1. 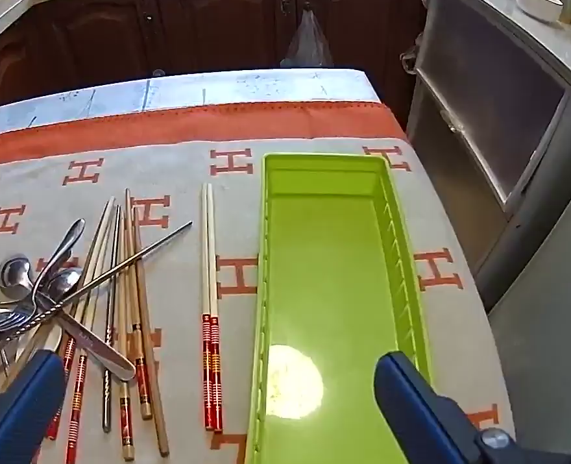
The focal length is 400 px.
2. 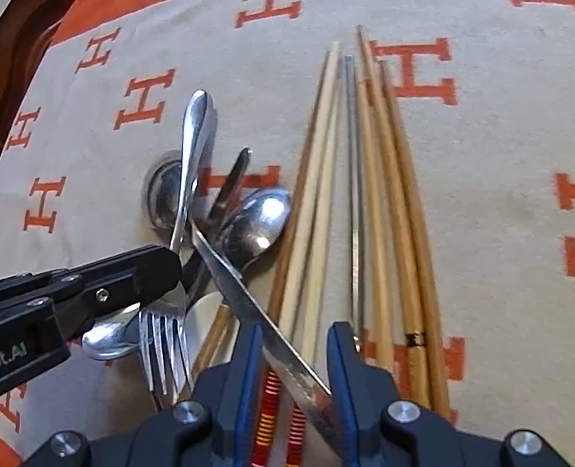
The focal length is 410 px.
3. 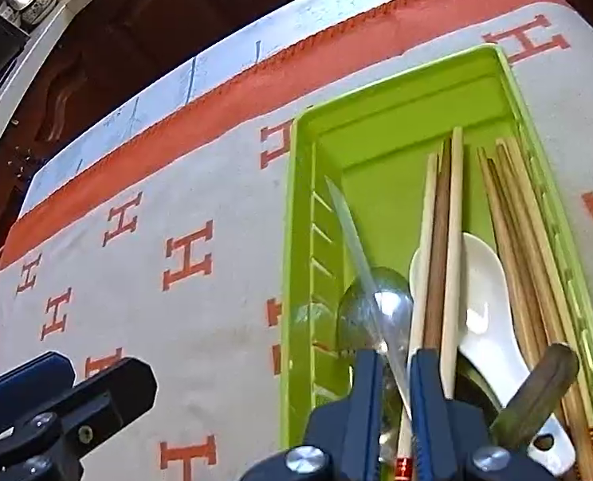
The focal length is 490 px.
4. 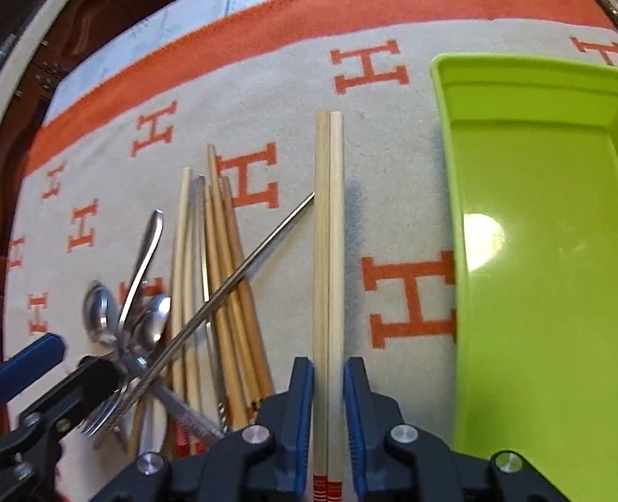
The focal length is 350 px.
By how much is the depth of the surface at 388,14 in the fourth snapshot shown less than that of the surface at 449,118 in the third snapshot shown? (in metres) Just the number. 0.050
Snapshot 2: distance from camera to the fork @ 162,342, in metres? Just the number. 0.169
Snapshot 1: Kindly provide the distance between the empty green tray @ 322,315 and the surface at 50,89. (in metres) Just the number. 1.068
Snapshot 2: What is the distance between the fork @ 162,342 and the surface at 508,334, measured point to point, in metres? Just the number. 0.144
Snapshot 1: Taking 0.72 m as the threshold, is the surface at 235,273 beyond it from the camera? no
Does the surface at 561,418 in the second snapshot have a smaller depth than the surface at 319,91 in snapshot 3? yes
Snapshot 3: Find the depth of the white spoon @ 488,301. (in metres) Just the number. 0.188
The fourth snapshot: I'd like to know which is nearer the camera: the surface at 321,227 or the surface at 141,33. surface at 321,227
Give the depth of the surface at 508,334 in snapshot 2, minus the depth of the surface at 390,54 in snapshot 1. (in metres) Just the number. -0.936
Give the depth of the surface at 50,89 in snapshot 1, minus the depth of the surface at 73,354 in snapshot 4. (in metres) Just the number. 0.723
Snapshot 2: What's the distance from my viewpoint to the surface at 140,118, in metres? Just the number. 0.252
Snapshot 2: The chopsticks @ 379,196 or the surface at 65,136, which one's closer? chopsticks @ 379,196
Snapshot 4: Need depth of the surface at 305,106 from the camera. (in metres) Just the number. 0.202
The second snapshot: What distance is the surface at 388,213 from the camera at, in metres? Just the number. 0.170
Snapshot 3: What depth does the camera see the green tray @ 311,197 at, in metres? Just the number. 0.249
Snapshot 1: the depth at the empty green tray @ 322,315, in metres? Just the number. 0.310
